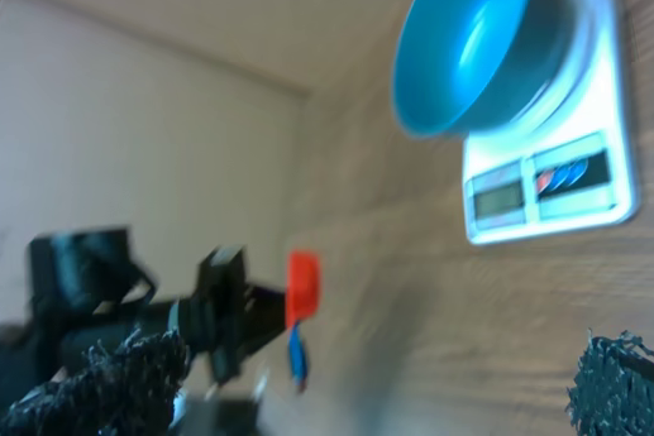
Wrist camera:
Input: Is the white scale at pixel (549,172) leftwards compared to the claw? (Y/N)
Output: N
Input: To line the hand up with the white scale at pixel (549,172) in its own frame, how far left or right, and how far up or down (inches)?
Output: Move the gripper 4.8in to the right and 1.3in down.
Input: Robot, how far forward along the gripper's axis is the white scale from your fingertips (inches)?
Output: Close to 8.7in.
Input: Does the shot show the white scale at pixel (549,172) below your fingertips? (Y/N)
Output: N.
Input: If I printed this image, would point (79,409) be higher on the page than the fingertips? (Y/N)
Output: N.
